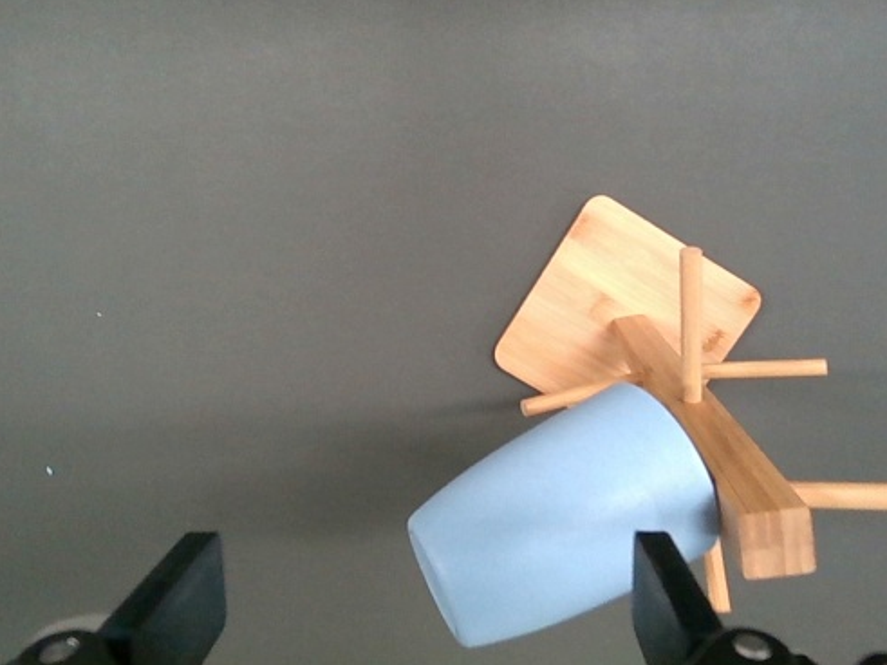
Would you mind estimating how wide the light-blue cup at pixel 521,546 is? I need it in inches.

To fit around the light-blue cup at pixel 521,546, the fingers should spread 2.8 in.

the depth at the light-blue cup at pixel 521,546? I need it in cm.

The light-blue cup at pixel 521,546 is at a depth of 25.6 cm.

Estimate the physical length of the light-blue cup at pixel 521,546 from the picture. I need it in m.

Lengthwise, the light-blue cup at pixel 521,546 comes in at around 0.112 m.

